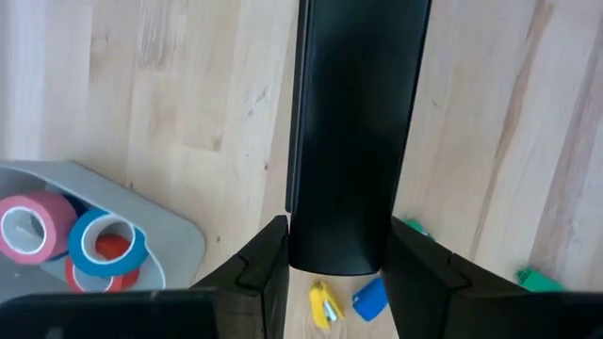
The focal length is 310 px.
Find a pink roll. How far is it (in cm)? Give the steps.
Location: (39, 216)
Opposite edges: (38, 191), (38, 263)
Span in the image = 263 − 191 = 72 px
True span ≈ 6.1 cm
Distance from the camera = focal length × true span / span in the image = 310 × 6.1 / 72 = 26.3 cm
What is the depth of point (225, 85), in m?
0.272
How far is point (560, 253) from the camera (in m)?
0.250
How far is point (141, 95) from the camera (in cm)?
28.4
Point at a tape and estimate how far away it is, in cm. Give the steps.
Location: (97, 224)
Opposite edges: (71, 230), (140, 264)
Span in the image = √((140 − 71)² + (264 − 230)²) = 77 px
True span ≈ 6.3 cm
Distance from the camera = focal length × true span / span in the image = 310 × 6.3 / 77 = 25.4 cm
